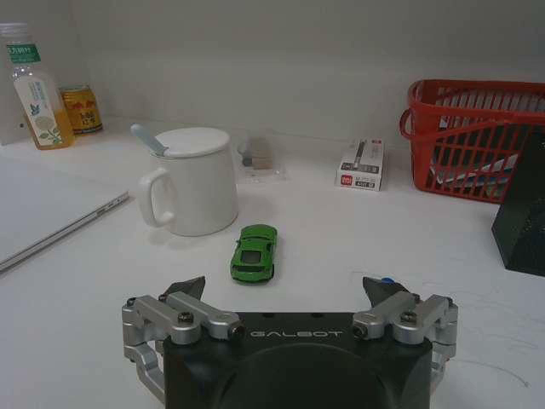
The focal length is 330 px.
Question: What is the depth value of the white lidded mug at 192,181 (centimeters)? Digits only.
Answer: 33.0

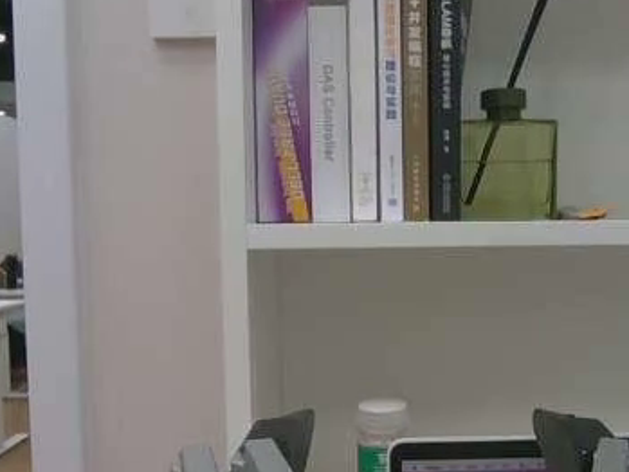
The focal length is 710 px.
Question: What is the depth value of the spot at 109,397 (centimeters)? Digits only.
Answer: 76.4

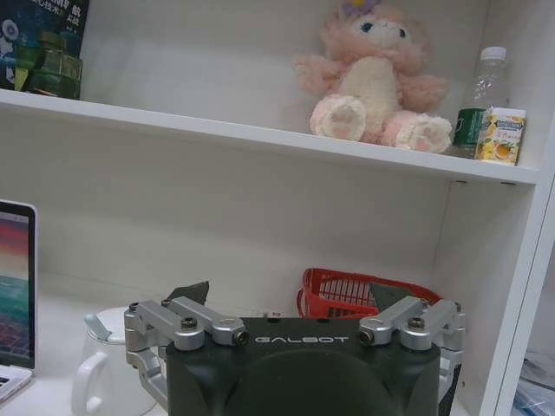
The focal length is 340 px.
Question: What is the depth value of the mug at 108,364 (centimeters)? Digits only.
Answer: 35.0

